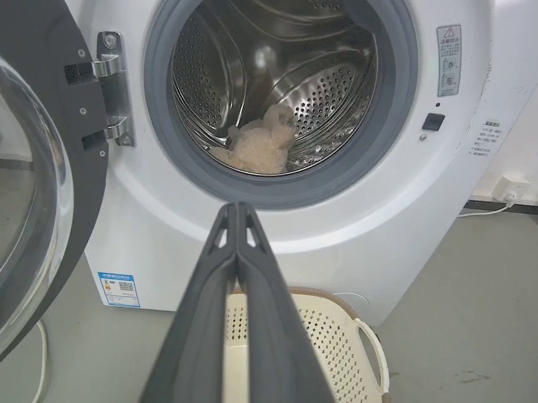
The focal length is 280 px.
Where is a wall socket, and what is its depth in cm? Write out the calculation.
Location: (510, 183)
Edge pixels: (503, 201), (517, 176)
Size in the image = √((517 - 503)² + (201 - 176)²) = 29 px
Physical size ≈ 10.2 cm
Distance = focal length · physical size / size in the image = 280 · 10.2 / 29 = 98.5 cm
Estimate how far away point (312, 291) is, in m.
0.515
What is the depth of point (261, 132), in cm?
52.7
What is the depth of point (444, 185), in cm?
38.4
